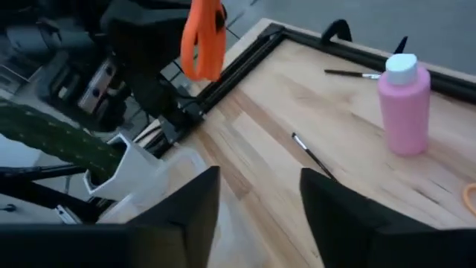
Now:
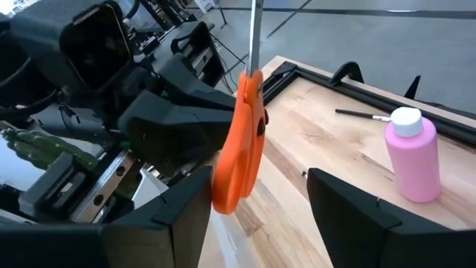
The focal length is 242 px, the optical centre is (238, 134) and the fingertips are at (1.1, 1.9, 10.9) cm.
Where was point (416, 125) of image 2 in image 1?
[411, 71]
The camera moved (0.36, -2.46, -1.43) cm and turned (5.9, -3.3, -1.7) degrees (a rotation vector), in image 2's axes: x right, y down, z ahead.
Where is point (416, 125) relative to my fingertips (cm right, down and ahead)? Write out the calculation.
Match in image 1: (411, 71)
Lens distortion: small
Corrected for the turn = (411, 71) rotated by (-5.9, 3.3, 1.7) degrees = (431, 100)
Parallax in y = 100 - 125 = -25 px
Pixels from centre = 100 - 134 = -34 px
Depth = (focal length × move down - pixels from centre × move ahead) / parallax = (242 × (-2.46) - (-34) × (-1.43)) / (-25) = (-595.32 - 48.62) / (-25) = -643.94 / (-25) = 25.8 cm
Right of the camera ≈ 19.2 cm
Down from the camera ≈ -1.0 cm
Offset = (right, down, depth) - fingertips = (19.2, -1.0, 25.8) - (1.1, 1.9, 10.9) = (18.1, -2.9, 14.9) cm
Between the fingers? no
